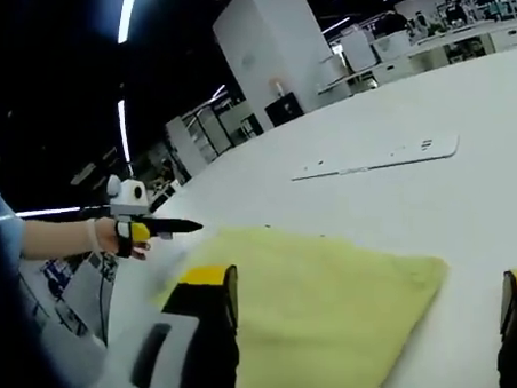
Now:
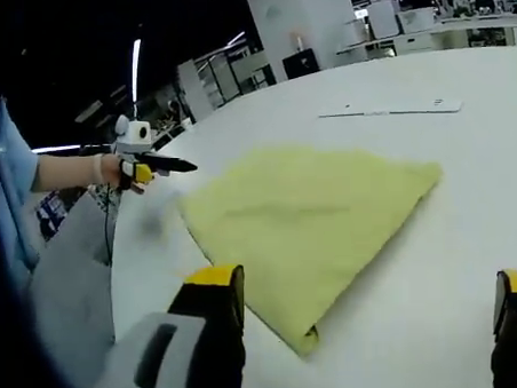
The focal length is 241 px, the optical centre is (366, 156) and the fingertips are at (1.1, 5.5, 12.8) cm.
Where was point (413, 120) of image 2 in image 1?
[402, 174]
